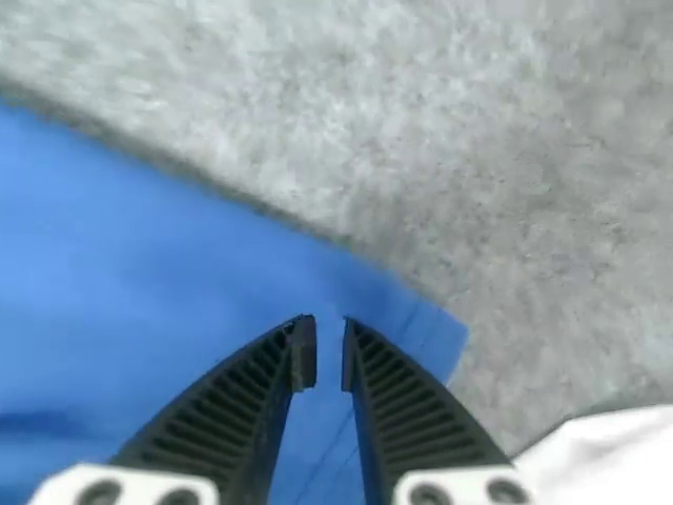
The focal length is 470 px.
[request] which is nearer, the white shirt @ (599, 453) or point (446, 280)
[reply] point (446, 280)
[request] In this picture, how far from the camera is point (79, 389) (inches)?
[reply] 5.4
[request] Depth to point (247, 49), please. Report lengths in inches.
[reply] 4.9
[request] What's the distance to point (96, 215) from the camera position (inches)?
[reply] 4.9
